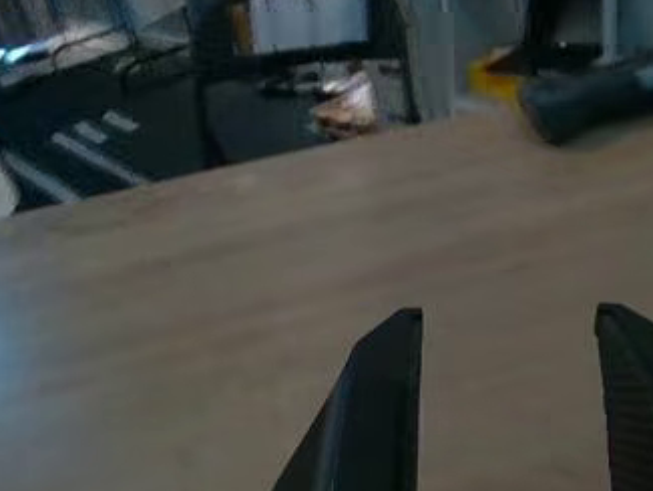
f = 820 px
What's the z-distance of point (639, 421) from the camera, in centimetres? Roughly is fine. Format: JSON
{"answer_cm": 8}
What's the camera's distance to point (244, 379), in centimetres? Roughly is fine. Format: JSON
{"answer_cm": 40}
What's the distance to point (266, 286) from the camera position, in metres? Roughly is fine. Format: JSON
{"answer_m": 0.48}
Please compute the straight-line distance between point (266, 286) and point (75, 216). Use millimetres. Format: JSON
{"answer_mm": 235}
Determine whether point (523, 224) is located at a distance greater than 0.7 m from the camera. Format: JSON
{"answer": false}
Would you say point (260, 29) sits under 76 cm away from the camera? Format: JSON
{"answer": false}
